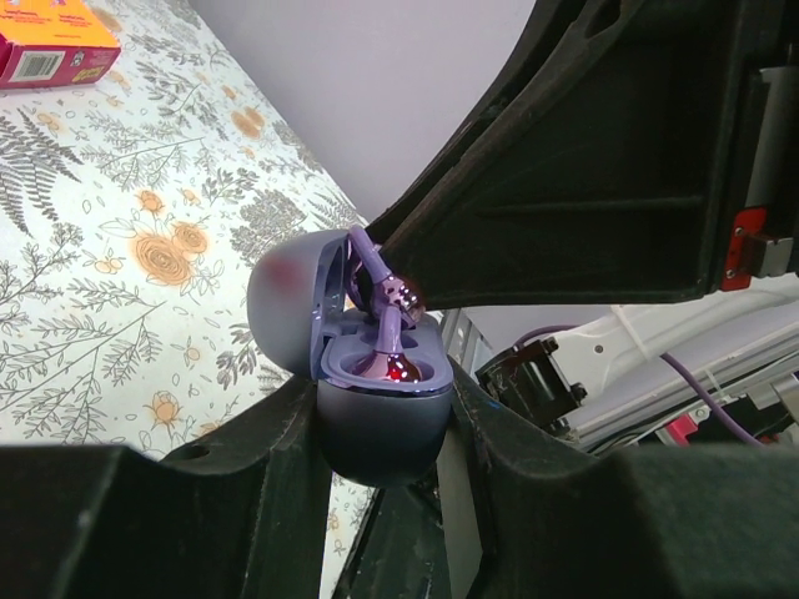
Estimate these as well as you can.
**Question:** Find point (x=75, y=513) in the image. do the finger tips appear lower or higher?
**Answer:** Higher

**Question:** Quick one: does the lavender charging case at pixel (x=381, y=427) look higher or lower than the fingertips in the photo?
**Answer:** Lower

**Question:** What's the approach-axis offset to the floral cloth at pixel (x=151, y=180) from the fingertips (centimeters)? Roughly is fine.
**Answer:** 24 cm

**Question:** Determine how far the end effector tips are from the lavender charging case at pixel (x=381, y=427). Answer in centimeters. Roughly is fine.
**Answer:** 6 cm

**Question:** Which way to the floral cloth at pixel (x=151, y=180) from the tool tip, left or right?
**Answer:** Left

